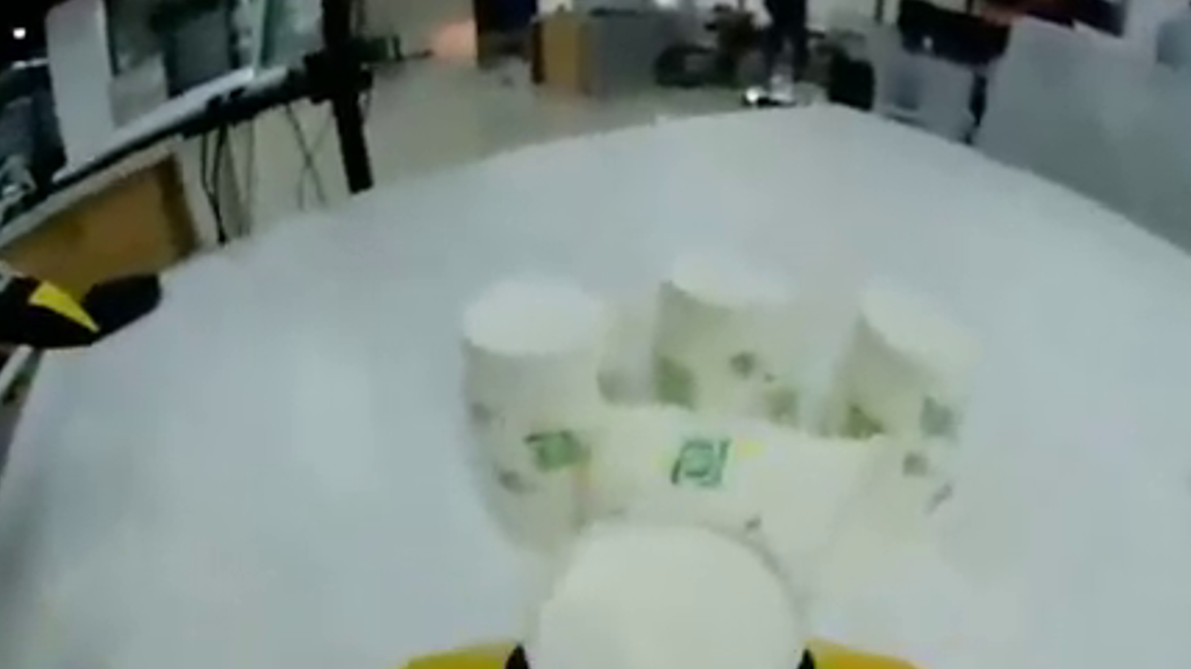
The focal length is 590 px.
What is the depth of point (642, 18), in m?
4.16
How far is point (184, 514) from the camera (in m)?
0.21
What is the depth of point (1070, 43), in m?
0.64
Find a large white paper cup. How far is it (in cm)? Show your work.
Location: (725, 315)
Endpoints: (657, 328), (795, 344)
Size in pixels = √((795 - 657)² + (344 - 328)²) = 139 px
Actual size ≈ 5.0 cm
Depth = focal length × actual size / size in pixels = 590 × 5.0 / 139 = 21.2 cm
